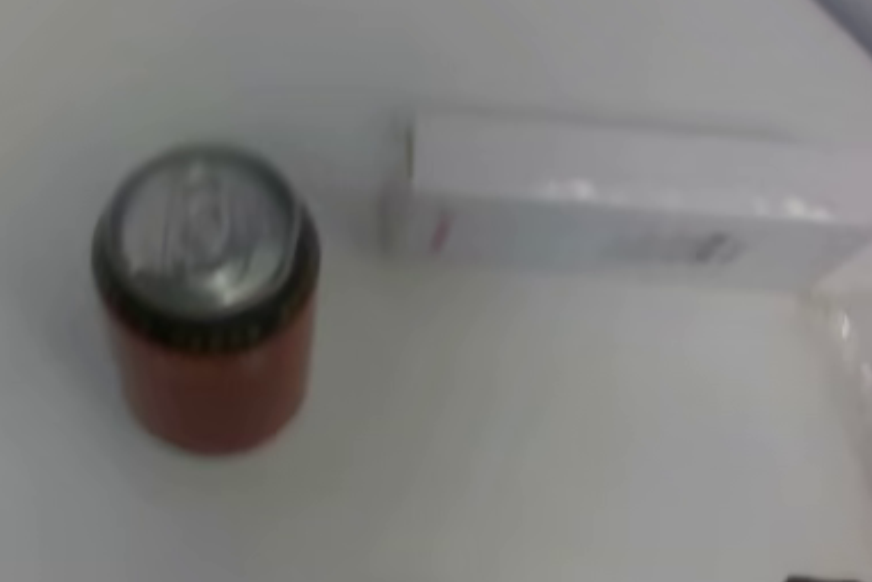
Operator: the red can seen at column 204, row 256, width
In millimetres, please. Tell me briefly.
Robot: Width-wise, the red can seen at column 204, row 256 comes in at 58 mm.
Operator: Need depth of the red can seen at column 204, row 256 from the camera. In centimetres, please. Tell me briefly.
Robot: Measured from the camera, the red can seen at column 204, row 256 is 36.7 cm away.
